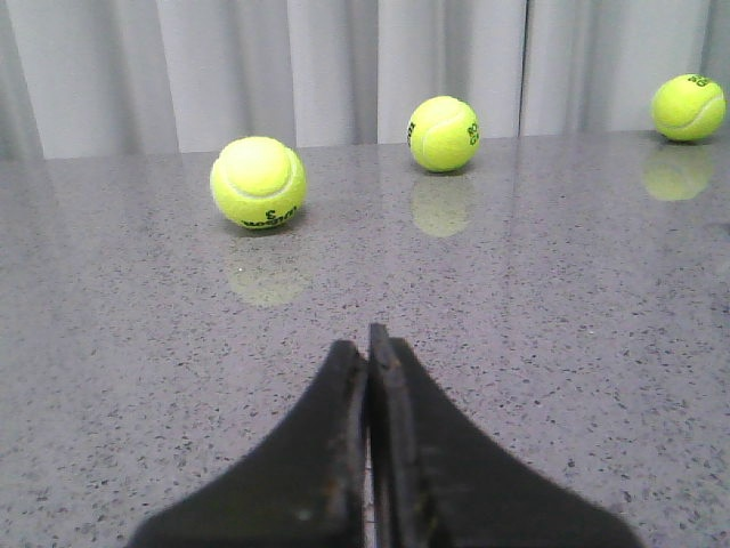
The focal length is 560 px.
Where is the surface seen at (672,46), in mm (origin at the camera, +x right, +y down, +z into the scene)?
(331, -218, 609)

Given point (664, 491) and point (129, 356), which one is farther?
point (129, 356)

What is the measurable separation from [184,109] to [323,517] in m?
0.629

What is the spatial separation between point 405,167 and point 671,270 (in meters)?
0.276

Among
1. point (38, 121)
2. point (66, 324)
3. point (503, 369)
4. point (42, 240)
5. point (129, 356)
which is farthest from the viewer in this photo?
point (38, 121)

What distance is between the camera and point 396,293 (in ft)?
1.033

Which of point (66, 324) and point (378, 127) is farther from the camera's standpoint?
point (378, 127)

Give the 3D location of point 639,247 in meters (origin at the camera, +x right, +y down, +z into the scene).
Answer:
(0.173, -0.001, 0.357)

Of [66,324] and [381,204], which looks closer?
[66,324]

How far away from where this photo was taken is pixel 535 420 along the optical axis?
8.58 inches

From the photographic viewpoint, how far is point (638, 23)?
606 millimetres

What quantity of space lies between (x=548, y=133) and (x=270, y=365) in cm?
49.3

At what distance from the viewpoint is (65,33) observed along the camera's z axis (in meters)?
0.584

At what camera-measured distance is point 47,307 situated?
0.321 meters

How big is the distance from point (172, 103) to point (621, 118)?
508mm

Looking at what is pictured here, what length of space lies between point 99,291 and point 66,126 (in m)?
0.375

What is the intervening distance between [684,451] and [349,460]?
177 millimetres

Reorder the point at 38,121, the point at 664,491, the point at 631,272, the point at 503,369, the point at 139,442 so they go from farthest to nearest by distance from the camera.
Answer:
the point at 38,121
the point at 631,272
the point at 503,369
the point at 139,442
the point at 664,491

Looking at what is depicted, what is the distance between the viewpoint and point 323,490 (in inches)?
2.52

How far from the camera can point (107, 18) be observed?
593 millimetres

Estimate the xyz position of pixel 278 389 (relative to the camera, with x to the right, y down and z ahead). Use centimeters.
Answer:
(-3.8, 6.1, 24.3)

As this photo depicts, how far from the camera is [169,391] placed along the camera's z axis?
0.806ft

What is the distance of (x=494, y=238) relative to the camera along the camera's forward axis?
1.251 feet
